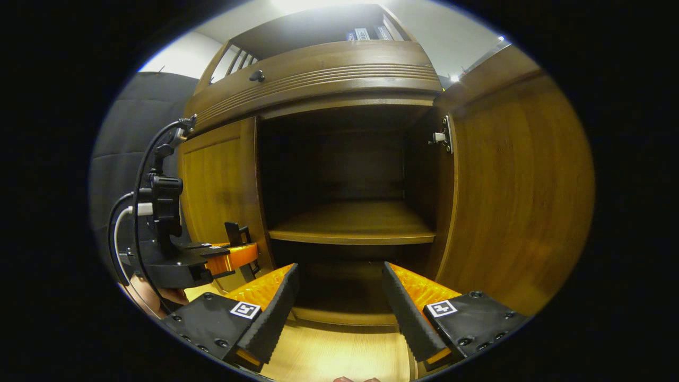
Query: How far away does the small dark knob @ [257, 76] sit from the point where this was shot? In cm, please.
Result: Roughly 18 centimetres.
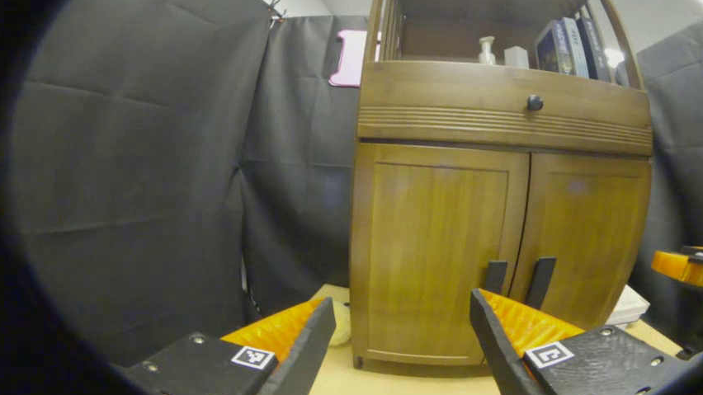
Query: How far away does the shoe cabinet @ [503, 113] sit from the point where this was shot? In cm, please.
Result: Roughly 31 centimetres.
